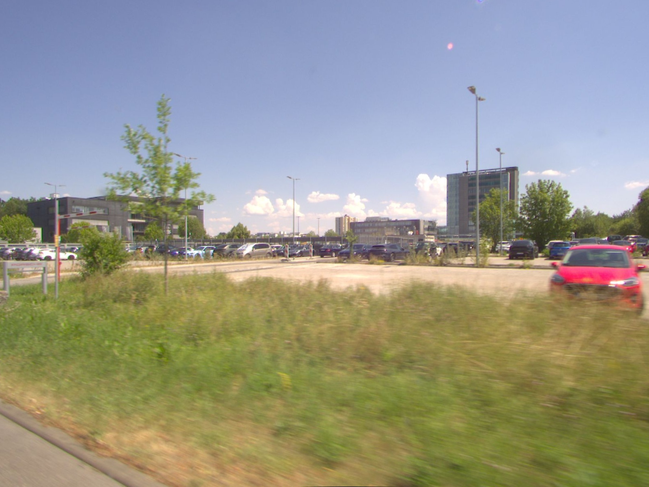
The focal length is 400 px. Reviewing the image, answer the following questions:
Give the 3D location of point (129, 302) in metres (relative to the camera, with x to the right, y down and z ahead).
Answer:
(-4.00, 1.18, 8.44)

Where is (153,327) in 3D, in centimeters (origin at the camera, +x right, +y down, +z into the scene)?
(-298, 142, 714)

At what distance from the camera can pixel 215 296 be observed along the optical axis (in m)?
9.89

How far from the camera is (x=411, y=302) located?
8.01 metres

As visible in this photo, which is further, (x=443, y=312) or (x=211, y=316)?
(x=211, y=316)

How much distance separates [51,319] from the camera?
295 inches

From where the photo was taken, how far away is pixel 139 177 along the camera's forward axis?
31.9 feet

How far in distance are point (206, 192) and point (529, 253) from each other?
2962 centimetres

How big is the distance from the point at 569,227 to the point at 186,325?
53.2 meters

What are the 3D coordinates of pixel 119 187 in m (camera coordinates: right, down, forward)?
(-4.31, -1.12, 8.69)

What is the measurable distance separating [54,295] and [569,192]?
5401 cm

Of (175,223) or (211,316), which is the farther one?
(175,223)

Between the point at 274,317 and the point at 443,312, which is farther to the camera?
the point at 274,317

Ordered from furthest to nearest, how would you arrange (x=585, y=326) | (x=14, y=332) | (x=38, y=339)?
1. (x=14, y=332)
2. (x=38, y=339)
3. (x=585, y=326)

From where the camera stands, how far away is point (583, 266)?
872 centimetres

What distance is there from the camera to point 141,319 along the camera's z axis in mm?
7494

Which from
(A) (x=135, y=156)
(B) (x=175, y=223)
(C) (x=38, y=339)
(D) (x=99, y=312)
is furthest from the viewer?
(B) (x=175, y=223)

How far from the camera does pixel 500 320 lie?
20.2ft

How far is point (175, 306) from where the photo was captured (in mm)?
8114

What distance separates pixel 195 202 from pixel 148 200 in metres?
1.06

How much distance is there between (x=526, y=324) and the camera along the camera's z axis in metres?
5.47

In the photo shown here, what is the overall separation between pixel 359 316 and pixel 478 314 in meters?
2.16

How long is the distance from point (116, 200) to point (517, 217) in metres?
54.5
